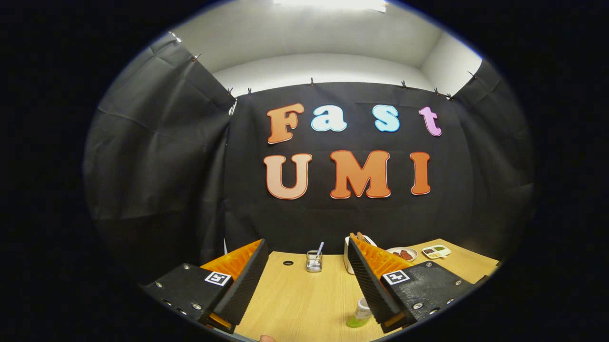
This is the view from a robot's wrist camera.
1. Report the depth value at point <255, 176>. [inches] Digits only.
36.7
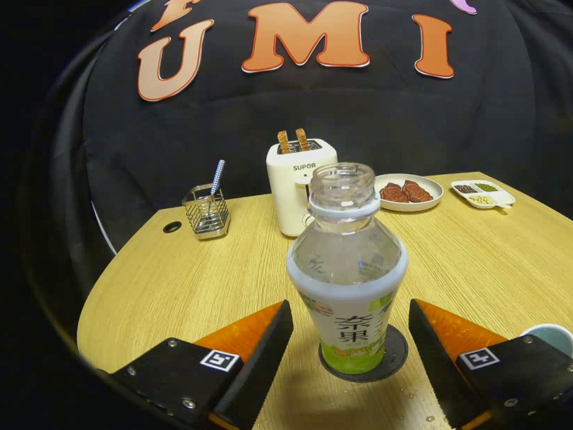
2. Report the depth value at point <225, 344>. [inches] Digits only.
3.8
